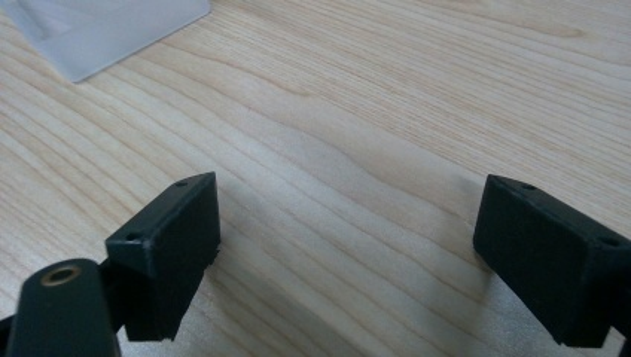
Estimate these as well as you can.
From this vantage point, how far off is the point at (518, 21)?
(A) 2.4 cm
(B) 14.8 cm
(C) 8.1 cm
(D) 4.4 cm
(B) 14.8 cm
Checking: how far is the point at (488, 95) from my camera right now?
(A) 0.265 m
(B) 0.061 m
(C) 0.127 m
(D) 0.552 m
(C) 0.127 m
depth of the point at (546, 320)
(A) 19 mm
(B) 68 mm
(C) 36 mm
(B) 68 mm
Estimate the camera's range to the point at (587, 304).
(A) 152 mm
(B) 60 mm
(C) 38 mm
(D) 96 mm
(B) 60 mm
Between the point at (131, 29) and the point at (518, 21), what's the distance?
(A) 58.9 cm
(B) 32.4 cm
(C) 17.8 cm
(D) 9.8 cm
(C) 17.8 cm
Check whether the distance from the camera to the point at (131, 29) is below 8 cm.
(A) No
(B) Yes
(A) No
